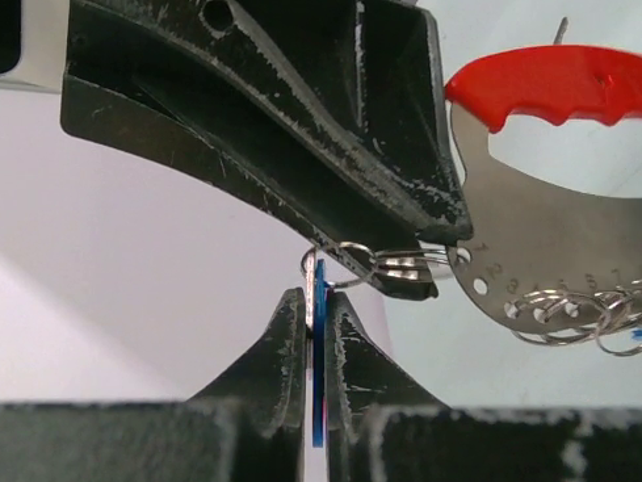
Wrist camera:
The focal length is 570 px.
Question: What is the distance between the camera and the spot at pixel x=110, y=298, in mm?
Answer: approx. 761 millimeters

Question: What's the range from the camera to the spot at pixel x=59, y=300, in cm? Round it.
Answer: approx. 74 centimeters

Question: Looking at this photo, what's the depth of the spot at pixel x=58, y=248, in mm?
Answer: approx. 771 millimeters

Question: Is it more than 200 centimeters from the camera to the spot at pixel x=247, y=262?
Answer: nope

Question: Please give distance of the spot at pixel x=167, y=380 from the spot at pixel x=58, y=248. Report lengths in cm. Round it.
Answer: approx. 24 centimeters

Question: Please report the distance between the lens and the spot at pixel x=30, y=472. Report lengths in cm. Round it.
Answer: approx. 3 centimeters

